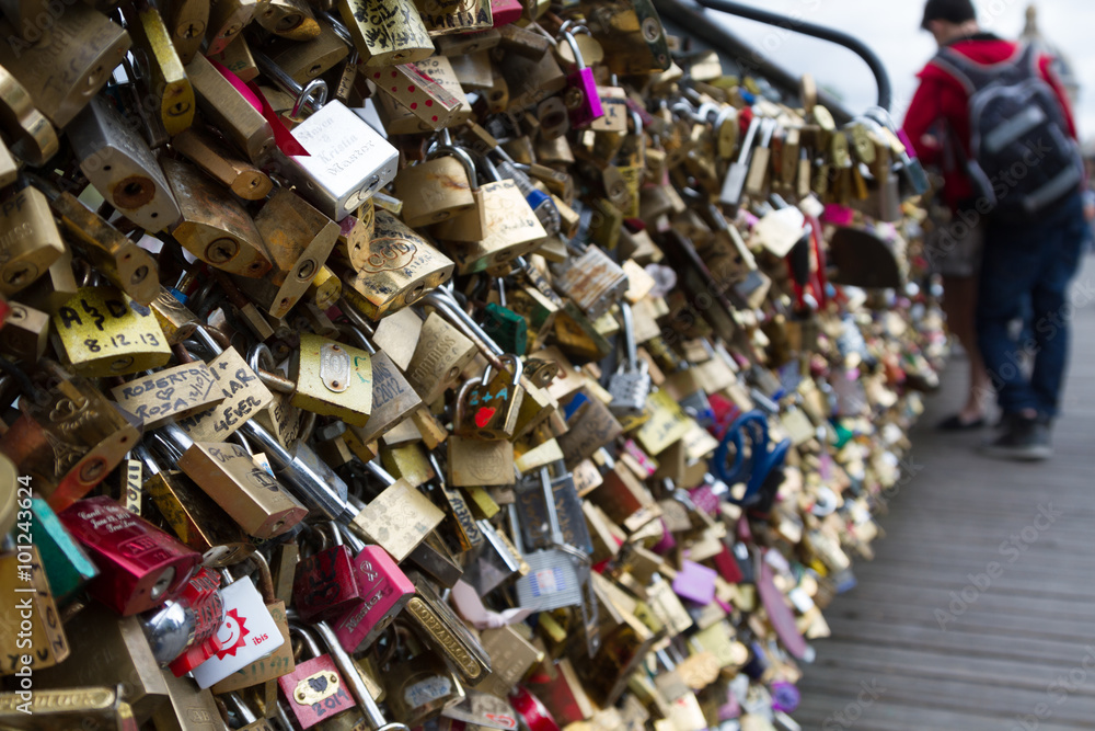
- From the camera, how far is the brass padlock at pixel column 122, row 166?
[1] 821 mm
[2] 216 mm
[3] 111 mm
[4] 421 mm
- 4
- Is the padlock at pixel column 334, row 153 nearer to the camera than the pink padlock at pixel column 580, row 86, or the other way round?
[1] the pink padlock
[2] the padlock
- 2
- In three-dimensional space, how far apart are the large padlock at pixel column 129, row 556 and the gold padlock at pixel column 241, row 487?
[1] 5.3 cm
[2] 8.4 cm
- 1
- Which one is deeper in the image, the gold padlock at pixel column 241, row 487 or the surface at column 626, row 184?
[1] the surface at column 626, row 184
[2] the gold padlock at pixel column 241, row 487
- 1
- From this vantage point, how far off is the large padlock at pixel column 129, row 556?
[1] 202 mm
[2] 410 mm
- 2
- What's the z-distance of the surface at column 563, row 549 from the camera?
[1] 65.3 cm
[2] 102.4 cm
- 1
